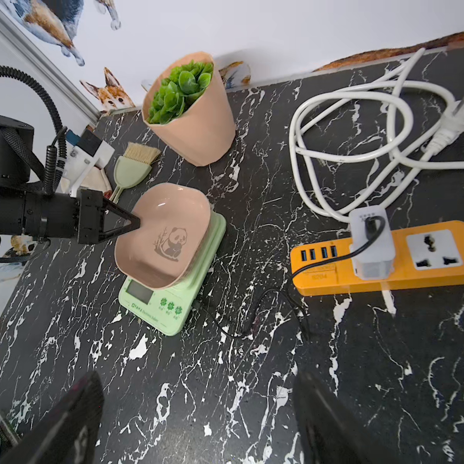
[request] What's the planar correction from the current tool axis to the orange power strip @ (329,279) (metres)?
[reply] Right: 0.138 m, down: 0.076 m.
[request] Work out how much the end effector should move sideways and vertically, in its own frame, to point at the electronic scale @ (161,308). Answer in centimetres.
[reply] Left: 5.5 cm, down: 16.5 cm.
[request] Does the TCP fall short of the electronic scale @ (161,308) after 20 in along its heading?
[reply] Nope.
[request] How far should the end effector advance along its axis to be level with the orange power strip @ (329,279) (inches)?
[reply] 6.6 in.
